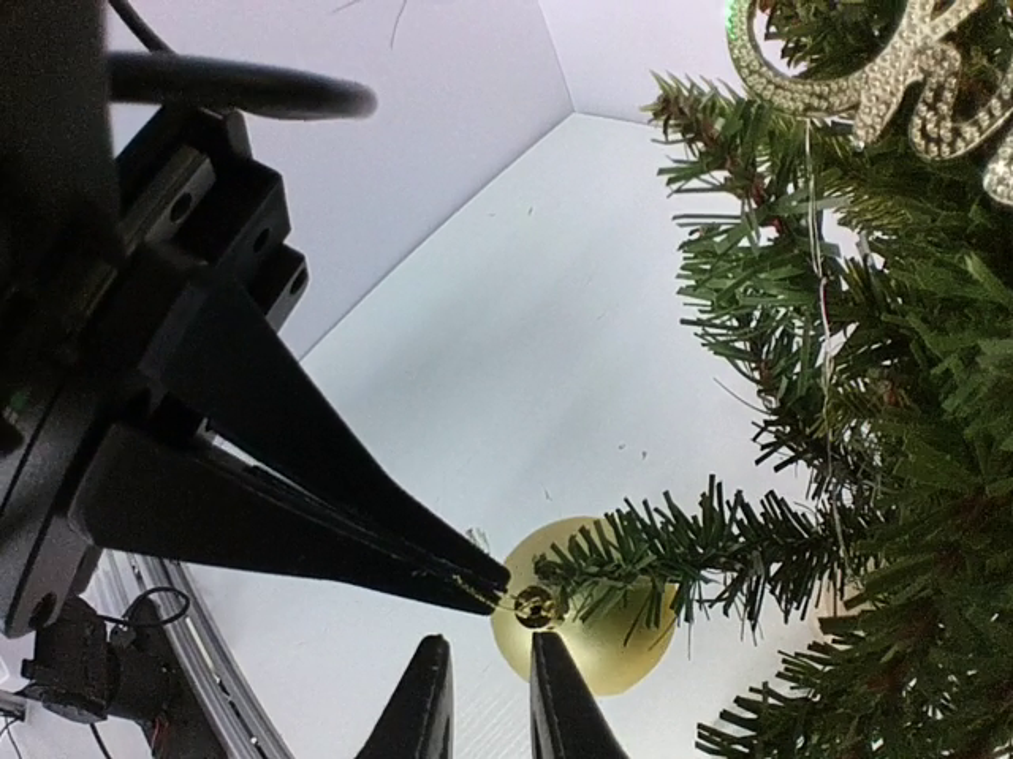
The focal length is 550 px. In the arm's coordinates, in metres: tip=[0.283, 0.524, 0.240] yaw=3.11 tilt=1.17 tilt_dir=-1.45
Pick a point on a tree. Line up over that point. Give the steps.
Tree: pixel (751, 275)
Going straight down, the gripper lands at: (633, 712)
Error right in the picture ≈ 0.062 m
Error up in the picture ≈ 0.057 m
Picture right, in the arm's axes = (cos(yaw), sin(yaw)) = (cos(3.11), sin(3.11)) = (-1.000, 0.032)
Picture up, in the arm's axes = (-sin(yaw), cos(yaw)) = (-0.032, -1.000)
Move = error right × picture right + error up × picture up = 0.062 × (-1.000, 0.032) + 0.057 × (-0.032, -1.000) = (-0.064, -0.055) m
Target = tip + move = (0.283, 0.524) + (-0.064, -0.055) = (0.219, 0.469) m
Distance to move = √((-0.064)² + (-0.055)²) = 0.084 m
Lined up already (within 0.02 m)? 0.084 ≥ 0.02, so no
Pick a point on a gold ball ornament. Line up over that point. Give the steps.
Gold ball ornament: pixel (610, 664)
Going straight down, the gripper lands at: (633, 712)
Error right in the picture ≈ 0.018 m, ignoring height (the point only appears left of the landing spot because of the viewpoint)
Error up in the picture ≈ 0.001 m
Picture right, in the arm's axes = (cos(yaw), sin(yaw)) = (cos(3.11), sin(3.11)) = (-1.000, 0.032)
Picture up, in the arm's axes = (-sin(yaw), cos(yaw)) = (-0.032, -1.000)
Move = error right × picture right + error up × picture up = 0.018 × (-1.000, 0.032) + 0.001 × (-0.032, -1.000) = (-0.018, 0.000) m
Target = tip + move = (0.283, 0.524) + (-0.018, 0.000) = (0.265, 0.524) m
Distance to move = √((-0.018)² + 0.000²) = 0.018 m
Lined up already (within 0.02 m)? 0.018 < 0.02, so yes
